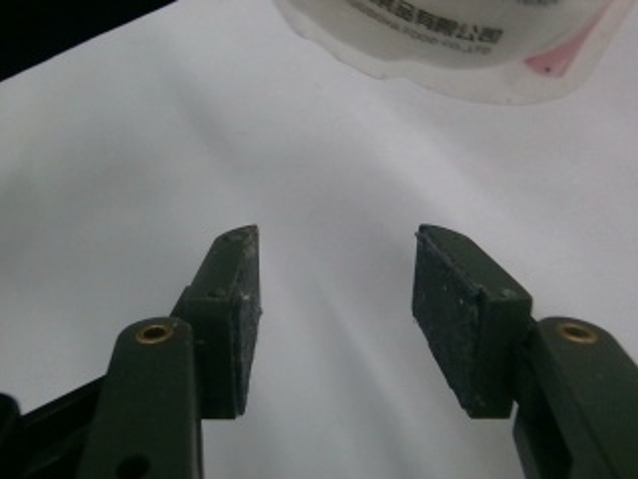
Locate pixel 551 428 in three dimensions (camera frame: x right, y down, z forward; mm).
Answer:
(35, 28, 66)

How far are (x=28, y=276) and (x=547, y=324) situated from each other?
0.794ft

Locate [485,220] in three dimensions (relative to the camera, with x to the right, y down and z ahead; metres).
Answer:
(0.072, -0.008, 0.191)

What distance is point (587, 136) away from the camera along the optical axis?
205 mm

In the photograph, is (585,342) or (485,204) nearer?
(585,342)

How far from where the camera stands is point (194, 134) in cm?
25.6

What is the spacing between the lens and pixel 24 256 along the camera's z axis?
0.230 meters

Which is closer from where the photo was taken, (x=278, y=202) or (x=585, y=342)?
(x=585, y=342)

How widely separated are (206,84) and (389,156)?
13.8 cm

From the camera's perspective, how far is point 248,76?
10.90 inches

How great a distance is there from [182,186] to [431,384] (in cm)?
16.1

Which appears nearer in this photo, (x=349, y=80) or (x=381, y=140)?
(x=381, y=140)

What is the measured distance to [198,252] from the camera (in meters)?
0.210

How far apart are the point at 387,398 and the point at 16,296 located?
0.627ft

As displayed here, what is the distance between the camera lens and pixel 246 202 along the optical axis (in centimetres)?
22.1

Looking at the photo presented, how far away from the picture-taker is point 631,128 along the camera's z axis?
0.667ft

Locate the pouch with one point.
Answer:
(441, 40)

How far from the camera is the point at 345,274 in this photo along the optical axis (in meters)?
0.189
